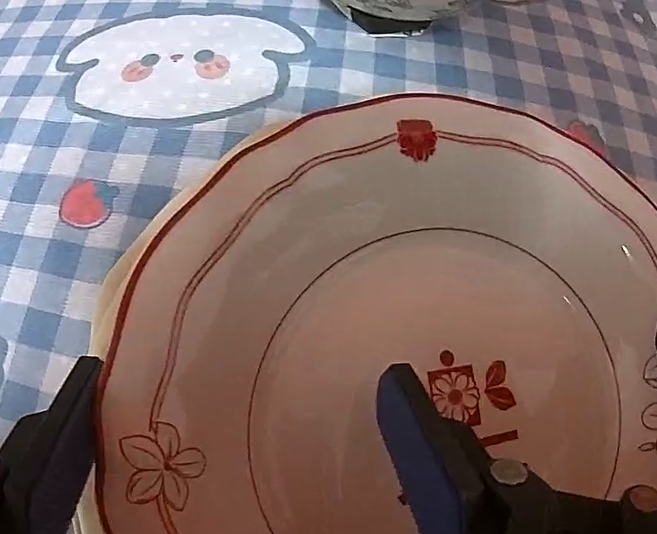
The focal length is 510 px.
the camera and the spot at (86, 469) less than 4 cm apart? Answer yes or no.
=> no
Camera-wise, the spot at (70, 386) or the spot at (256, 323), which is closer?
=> the spot at (70, 386)
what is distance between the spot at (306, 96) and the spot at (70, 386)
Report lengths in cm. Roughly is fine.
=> around 16 cm
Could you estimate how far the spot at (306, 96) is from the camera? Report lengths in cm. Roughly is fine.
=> around 21 cm
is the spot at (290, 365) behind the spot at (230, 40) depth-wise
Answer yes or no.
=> no
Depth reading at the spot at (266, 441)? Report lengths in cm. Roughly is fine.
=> around 12 cm
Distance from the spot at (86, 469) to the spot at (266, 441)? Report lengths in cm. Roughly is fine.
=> around 5 cm
